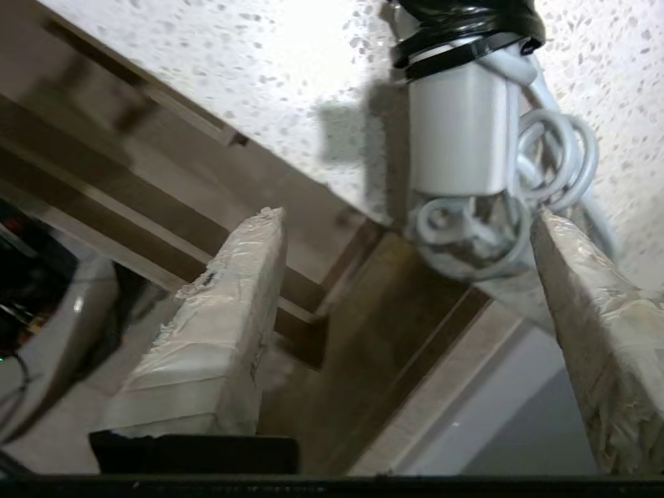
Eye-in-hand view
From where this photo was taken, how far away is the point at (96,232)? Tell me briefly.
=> Seen from the camera, the point at (96,232) lies at a depth of 0.677 m.
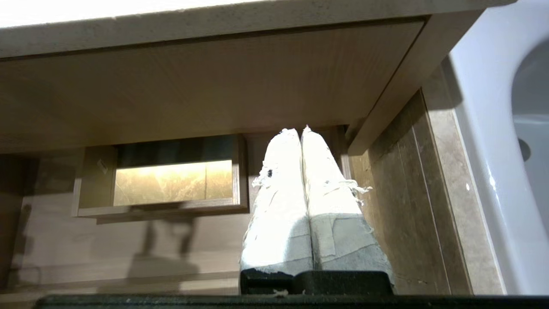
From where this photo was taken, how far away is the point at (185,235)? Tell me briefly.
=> Seen from the camera, the point at (185,235) lies at a depth of 0.753 m.
